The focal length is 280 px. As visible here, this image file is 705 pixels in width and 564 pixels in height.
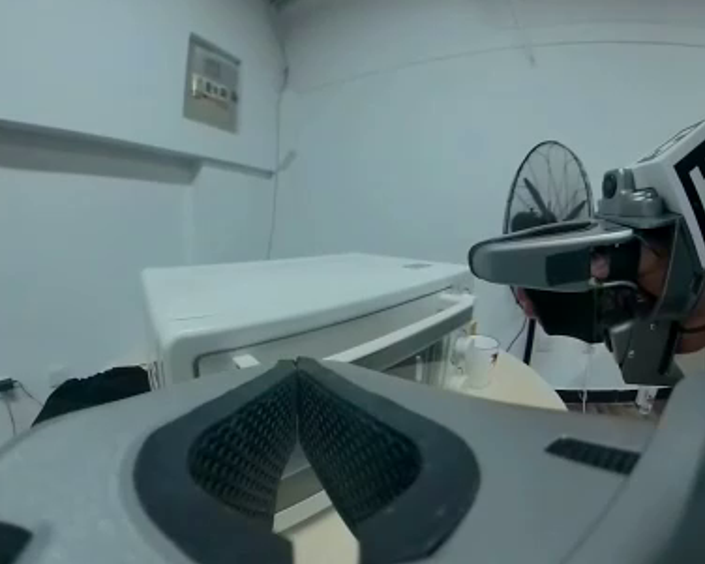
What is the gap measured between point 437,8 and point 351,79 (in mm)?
778

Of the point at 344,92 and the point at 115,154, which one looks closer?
the point at 115,154

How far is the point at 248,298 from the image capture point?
242mm

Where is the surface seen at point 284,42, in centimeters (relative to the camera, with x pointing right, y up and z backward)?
(-47.1, 194.1, -173.5)

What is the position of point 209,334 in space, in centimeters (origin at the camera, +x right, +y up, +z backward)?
(-8.9, -3.7, -16.7)

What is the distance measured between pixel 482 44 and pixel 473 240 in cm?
121.4

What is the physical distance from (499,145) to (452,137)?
277mm

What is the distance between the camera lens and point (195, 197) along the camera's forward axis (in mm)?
1412

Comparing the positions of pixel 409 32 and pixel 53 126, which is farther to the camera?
pixel 409 32

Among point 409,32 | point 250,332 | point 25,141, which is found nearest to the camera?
point 250,332

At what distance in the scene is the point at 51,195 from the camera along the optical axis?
0.726 meters

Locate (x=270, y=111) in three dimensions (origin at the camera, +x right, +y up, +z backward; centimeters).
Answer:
(-58.0, 128.8, -181.9)

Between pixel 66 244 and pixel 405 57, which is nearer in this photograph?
pixel 66 244

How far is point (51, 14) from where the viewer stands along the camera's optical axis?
15.05 inches

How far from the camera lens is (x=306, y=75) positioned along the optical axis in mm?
1755

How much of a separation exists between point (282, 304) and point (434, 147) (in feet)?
5.601

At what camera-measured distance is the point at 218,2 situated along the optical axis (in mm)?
1133

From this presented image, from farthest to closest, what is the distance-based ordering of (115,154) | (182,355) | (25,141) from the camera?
(115,154), (25,141), (182,355)

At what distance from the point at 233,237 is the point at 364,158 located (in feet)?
3.369

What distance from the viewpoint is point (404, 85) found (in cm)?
157.2

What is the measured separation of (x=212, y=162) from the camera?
1.461 m

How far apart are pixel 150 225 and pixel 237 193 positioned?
0.639m

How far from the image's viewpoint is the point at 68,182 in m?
0.781
